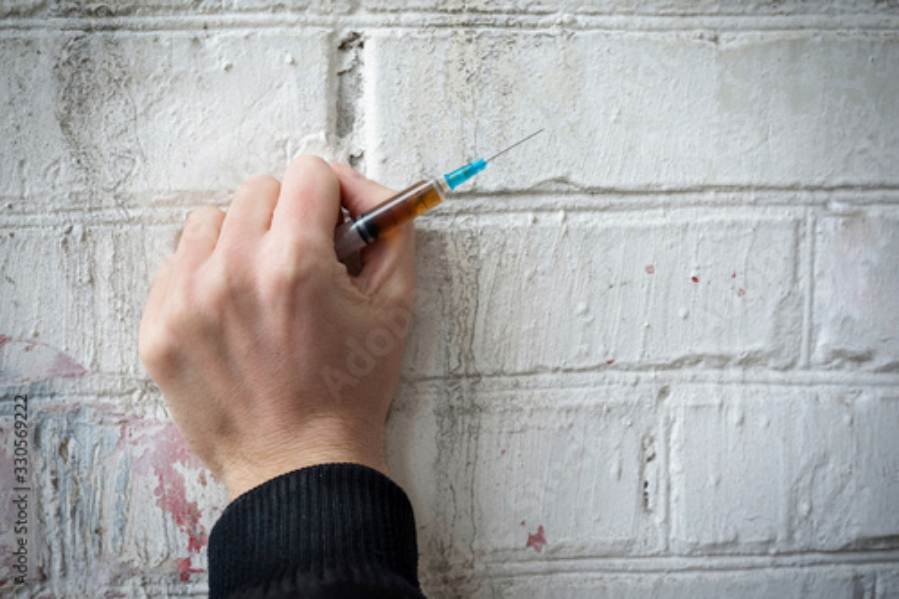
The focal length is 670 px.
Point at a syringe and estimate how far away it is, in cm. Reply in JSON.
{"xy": [405, 205], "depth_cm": 26.1}
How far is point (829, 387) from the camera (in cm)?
29.9
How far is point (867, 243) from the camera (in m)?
0.297
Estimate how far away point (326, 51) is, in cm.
28.3
